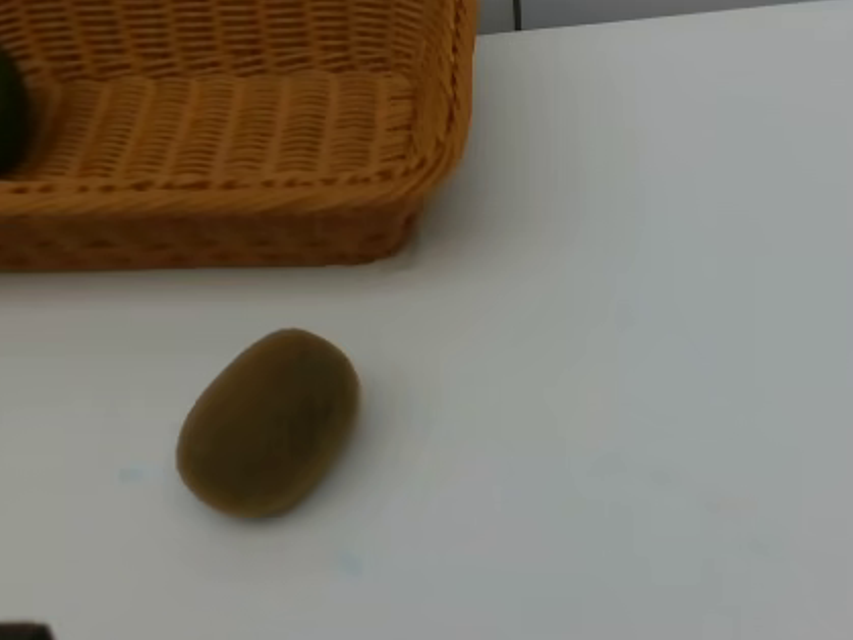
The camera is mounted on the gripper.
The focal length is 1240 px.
(1) Considering only the image's vertical axis, to reach the orange-tan basket near column 259, row 109, which way does the kiwi near column 267, row 427 need to move?
Solution: up
(2) Which horizontal direction should the kiwi near column 267, row 427 be moved so that it is in the centre of the image, not off to one side?
Solution: right
(3) At a 10 centimetres opening, is the kiwi near column 267, row 427 too wide for the gripper fingers?
Solution: no
